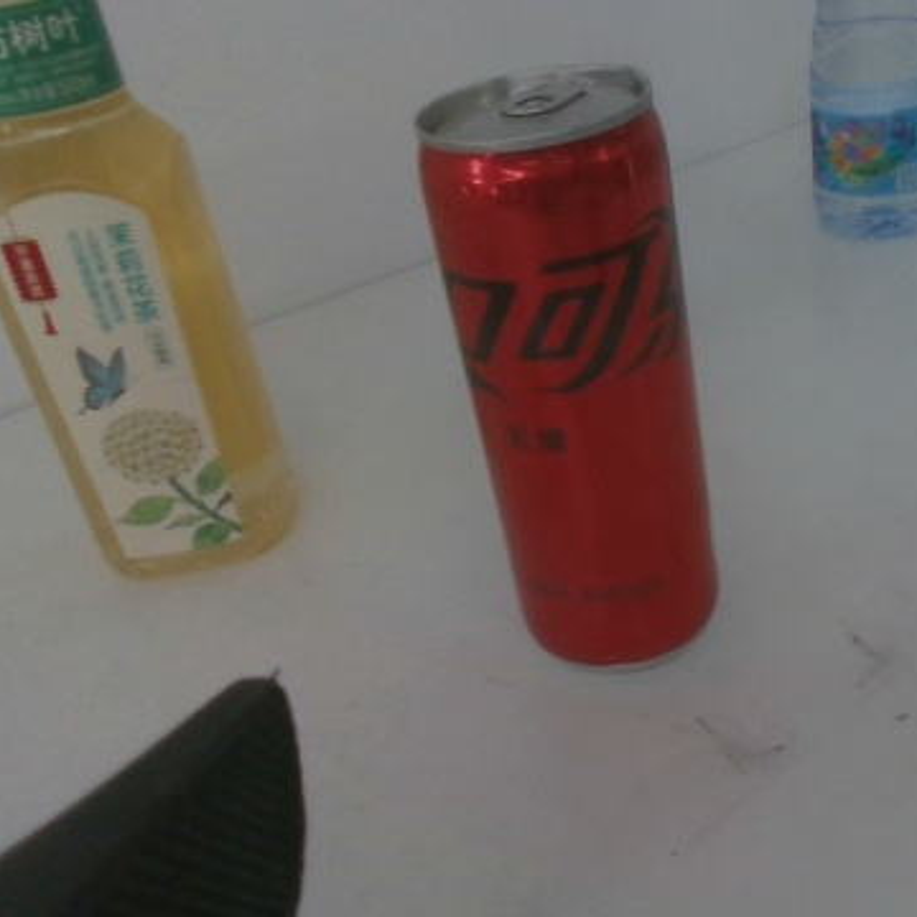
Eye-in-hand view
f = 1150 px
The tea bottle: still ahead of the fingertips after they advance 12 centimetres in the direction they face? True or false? True
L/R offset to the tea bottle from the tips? 14.1 centimetres left
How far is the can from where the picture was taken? 25.5 centimetres
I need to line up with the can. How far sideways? 1.3 centimetres left
